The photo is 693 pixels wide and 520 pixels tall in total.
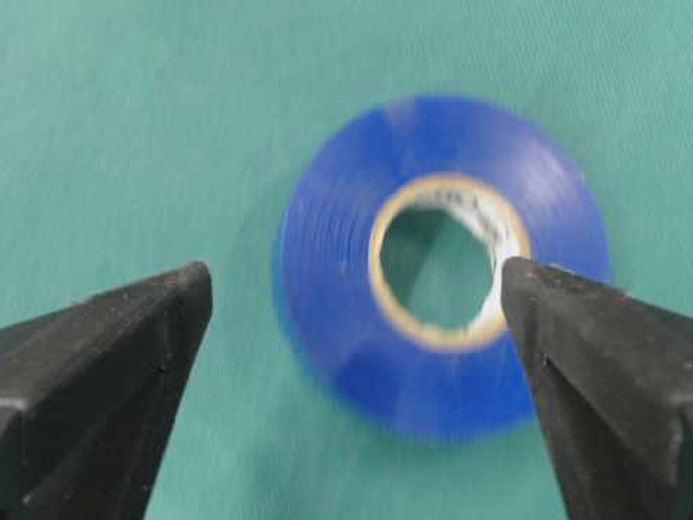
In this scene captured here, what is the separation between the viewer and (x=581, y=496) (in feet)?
0.421

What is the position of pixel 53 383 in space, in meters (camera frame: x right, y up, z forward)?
(-0.029, -0.012, 0.092)

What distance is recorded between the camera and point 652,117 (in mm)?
237

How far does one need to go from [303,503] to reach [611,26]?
14.3 centimetres

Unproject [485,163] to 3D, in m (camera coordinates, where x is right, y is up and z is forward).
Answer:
(0.031, 0.022, 0.207)

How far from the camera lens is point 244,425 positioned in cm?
20.5

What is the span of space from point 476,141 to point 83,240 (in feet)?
0.296

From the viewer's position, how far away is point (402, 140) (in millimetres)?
204

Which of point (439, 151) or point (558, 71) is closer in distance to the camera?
point (439, 151)

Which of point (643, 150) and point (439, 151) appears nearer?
point (439, 151)

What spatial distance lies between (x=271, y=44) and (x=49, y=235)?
6.8cm

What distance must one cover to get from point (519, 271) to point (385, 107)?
6.8 centimetres

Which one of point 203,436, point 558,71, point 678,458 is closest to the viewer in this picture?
point 678,458

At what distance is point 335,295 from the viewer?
0.196 metres

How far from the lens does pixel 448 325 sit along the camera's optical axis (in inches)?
8.55

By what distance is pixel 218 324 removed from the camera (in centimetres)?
20.8

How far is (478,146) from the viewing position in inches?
8.16

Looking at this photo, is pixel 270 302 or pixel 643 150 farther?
pixel 643 150

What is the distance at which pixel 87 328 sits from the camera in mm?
111

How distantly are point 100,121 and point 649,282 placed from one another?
137 millimetres

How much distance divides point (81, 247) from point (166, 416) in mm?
74

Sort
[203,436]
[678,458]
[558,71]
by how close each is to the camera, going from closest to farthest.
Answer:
[678,458], [203,436], [558,71]

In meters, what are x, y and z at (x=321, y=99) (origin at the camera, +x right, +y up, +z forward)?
(-0.006, 0.038, 0.221)
